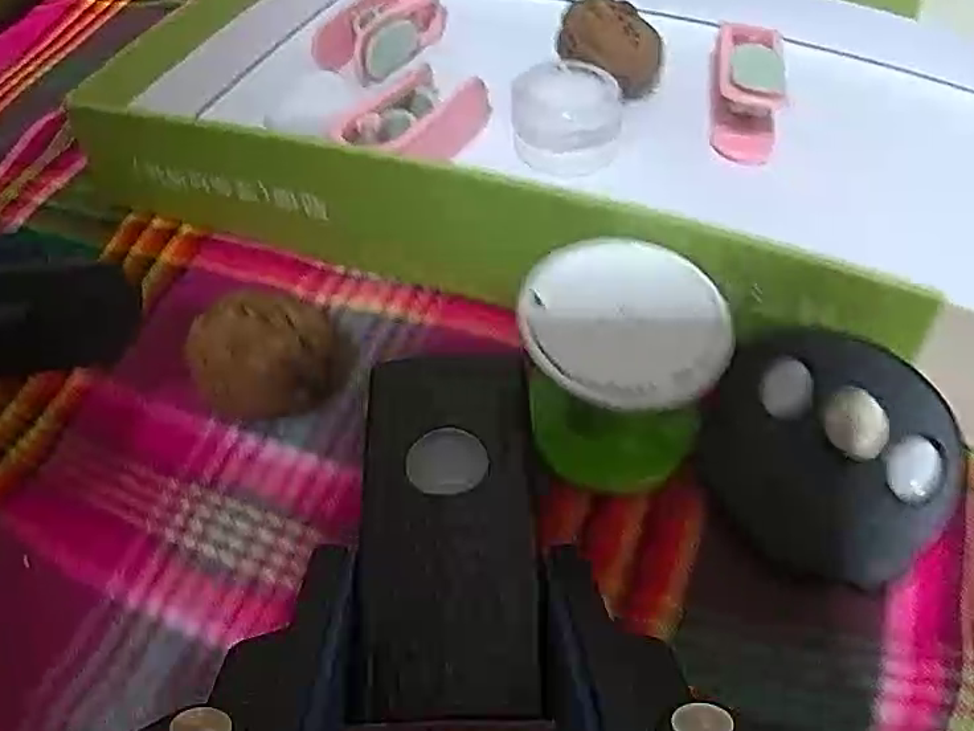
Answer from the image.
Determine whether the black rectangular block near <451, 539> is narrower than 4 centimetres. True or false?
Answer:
True
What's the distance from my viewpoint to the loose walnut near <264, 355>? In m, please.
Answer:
About 0.148 metres
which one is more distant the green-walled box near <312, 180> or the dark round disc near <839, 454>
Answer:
The green-walled box
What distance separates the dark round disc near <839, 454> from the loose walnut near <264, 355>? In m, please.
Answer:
About 0.102 metres
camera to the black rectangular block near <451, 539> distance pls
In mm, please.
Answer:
About 115 millimetres
